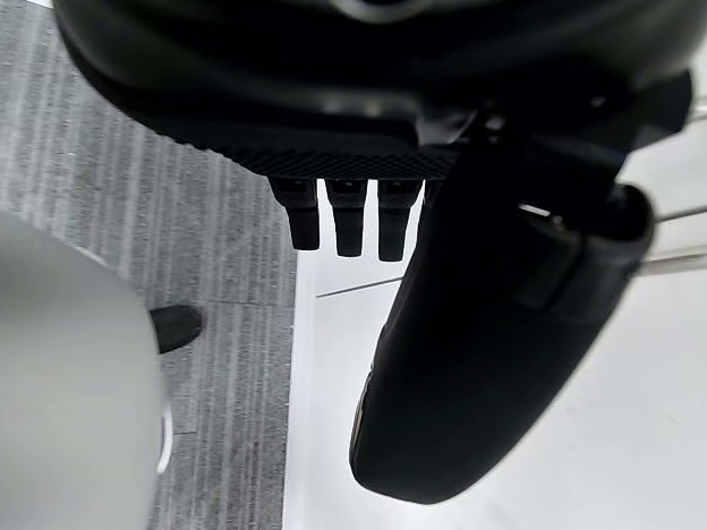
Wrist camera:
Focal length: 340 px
Along the viewing direction, how far away is the point at (x=199, y=250)?
A: 35 cm
B: 60 cm
Answer:
B
Quick one: depth of the point at (x=281, y=467)?
A: 60 cm
B: 94 cm
Answer:
A
checking depth order, the point at (x=638, y=455) or the point at (x=107, y=203) nearer the camera?
A: the point at (x=107, y=203)
B: the point at (x=638, y=455)
Answer:
B
